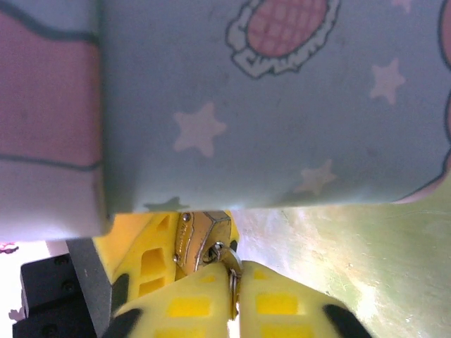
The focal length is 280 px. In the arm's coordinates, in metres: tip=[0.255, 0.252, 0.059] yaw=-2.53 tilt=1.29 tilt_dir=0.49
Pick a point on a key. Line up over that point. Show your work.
Key: at (232, 279)
Where the gripper would land: (350, 249)
Error right in the image ≈ 0.012 m (as if seen from straight overhead; perspective puts the point's pixel left of the landing spot)
Error up in the image ≈ 0.009 m (as if seen from straight overhead; perspective puts the point's pixel below the landing spot)
Image right, in the arm's axes = (cos(yaw), sin(yaw)) = (cos(-2.53), sin(-2.53)) = (-0.819, -0.574)
Image up, in the arm's axes = (-sin(yaw), cos(yaw)) = (0.574, -0.819)
Move = error right × image right + error up × image up = 0.012 × (-0.819, -0.574) + 0.009 × (0.574, -0.819) = (-0.005, -0.014) m
New position = tip + move = (0.255, 0.252) + (-0.005, -0.014) = (0.250, 0.238) m
Distance to move = √((-0.005)² + (-0.014)²) = 0.015 m
Lined up before moving (within 0.02 m)? 0.015 < 0.02, so yes
